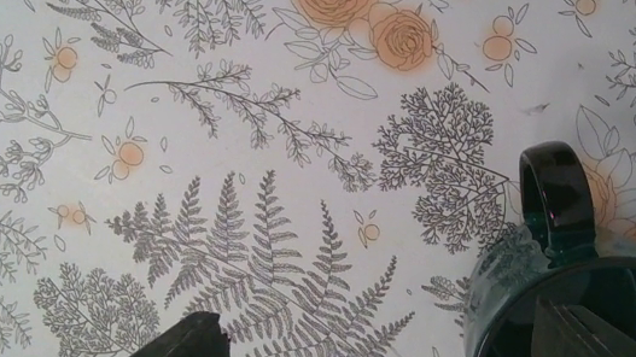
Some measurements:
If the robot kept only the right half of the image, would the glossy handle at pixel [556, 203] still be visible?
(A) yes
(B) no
(A) yes
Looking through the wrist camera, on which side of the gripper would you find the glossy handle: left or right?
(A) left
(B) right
(B) right
